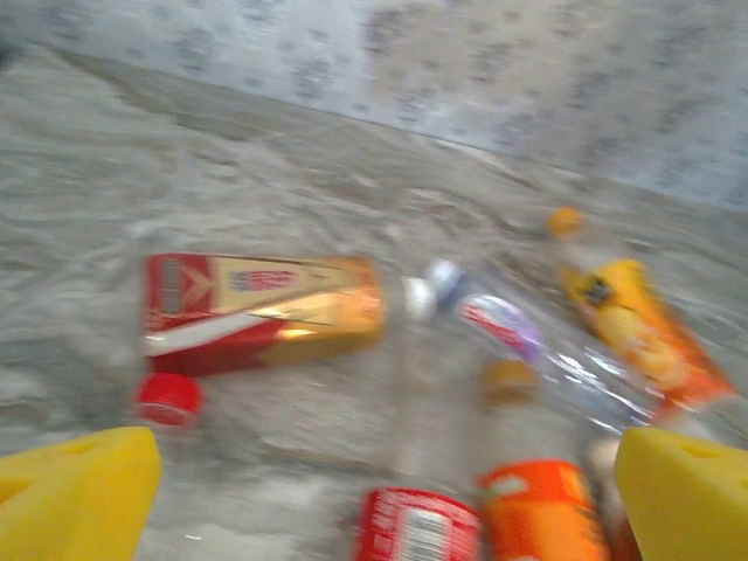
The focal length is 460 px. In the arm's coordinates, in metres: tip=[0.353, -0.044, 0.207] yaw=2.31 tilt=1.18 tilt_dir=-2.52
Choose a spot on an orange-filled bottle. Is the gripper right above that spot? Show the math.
Orange-filled bottle: at (535, 503)
Spot straight below the gripper: below the image
Offset right in the image ≈ 0.120 m
Offset up in the image ≈ 0.035 m
Image right, in the arm's axes = (cos(yaw), sin(yaw)) = (cos(2.31), sin(2.31)) = (-0.674, 0.739)
Image up, in the arm's axes = (-sin(yaw), cos(yaw)) = (-0.739, -0.674)
Move = offset right × image right + offset up × image up = 0.120 × (-0.674, 0.739) + 0.035 × (-0.739, -0.674) = (-0.107, 0.065) m
Target = tip + move = (0.353, -0.044) + (-0.107, 0.065) = (0.246, 0.021) m
Length of the move = √((-0.107)² + 0.065²) = 0.125 m
Lined up (within 0.02 m)? 0.125 ≥ 0.02, so no
